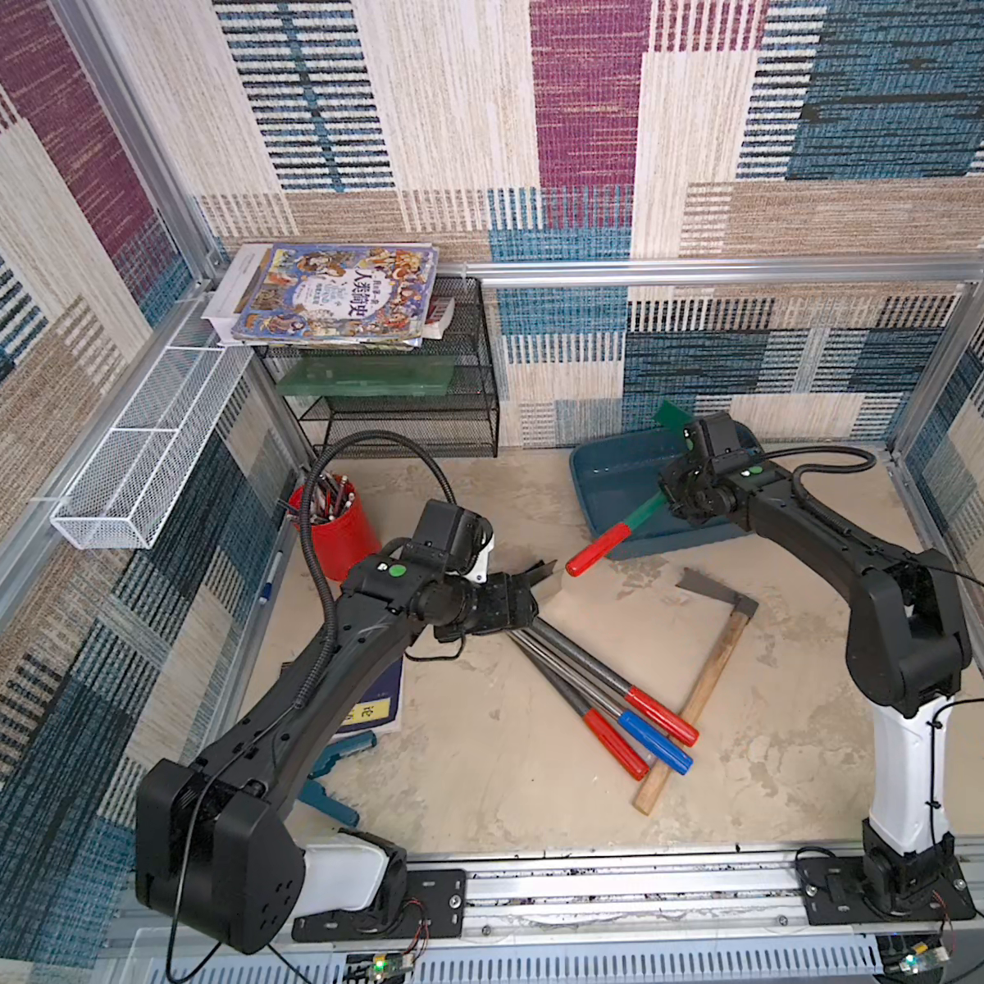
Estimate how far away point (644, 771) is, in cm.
83.5
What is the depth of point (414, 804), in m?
0.833
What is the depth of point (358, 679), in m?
0.506
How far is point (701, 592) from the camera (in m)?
1.019
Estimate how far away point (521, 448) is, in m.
1.266
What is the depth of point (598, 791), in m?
0.840
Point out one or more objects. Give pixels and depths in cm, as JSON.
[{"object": "chrome hoe blue grip", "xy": [655, 741], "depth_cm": 82.1}, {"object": "green tray on shelf", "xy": [308, 375], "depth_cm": 101.0}, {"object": "wooden handle dark hoe", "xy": [744, 608], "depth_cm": 98.2}, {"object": "teal plastic clamp tool", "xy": [316, 795], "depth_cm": 81.9}]
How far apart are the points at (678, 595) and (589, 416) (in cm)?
40.1
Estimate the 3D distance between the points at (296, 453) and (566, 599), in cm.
63.2
